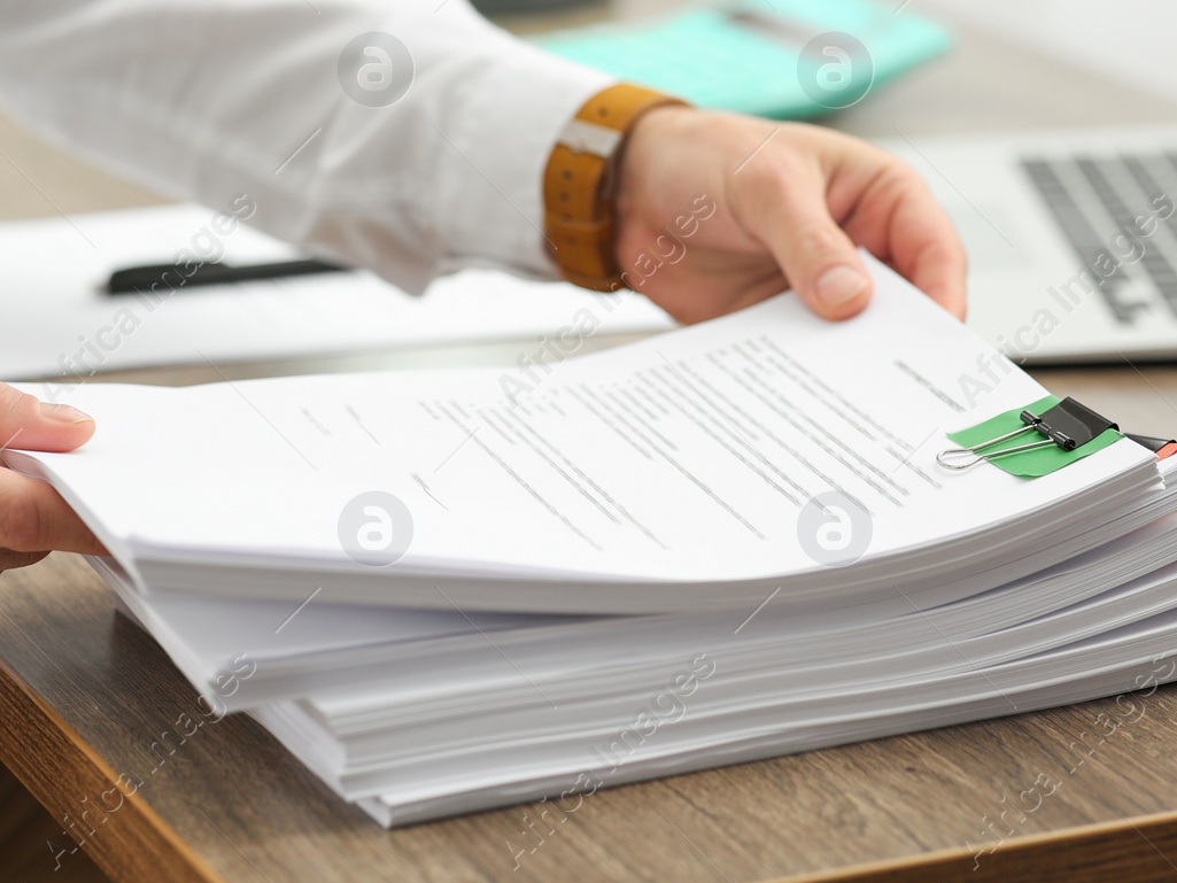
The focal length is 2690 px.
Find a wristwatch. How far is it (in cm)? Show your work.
Position in the image: (590, 184)
Edge pixels: (570, 281), (616, 83)
Size in the image = sqrt((616 - 570)**2 + (281 - 83)**2) = 203 px
Physical size ~ 6.6 cm
Distance from the camera = focal length * physical size / size in the image = 2690 * 6.6 / 203 = 87.5 cm
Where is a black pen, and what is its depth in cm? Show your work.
Position in the image: (208, 275)
Edge pixels: (103, 285), (346, 266)
Size in the image = sqrt((346 - 103)**2 + (285 - 266)**2) = 244 px
Physical size ~ 8.4 cm
Distance from the camera = focal length * physical size / size in the image = 2690 * 8.4 / 244 = 92.6 cm
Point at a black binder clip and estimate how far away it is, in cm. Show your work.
Position in the image: (1044, 425)
Edge pixels: (939, 462), (1114, 423)
Size in the image = sqrt((1114 - 939)**2 + (462 - 423)**2) = 179 px
Physical size ~ 4.6 cm
Distance from the camera = focal length * physical size / size in the image = 2690 * 4.6 / 179 = 69.1 cm
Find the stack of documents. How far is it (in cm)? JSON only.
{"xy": [667, 551], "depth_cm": 66.5}
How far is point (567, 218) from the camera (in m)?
0.876
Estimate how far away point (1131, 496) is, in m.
0.678
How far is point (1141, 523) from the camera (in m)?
0.682
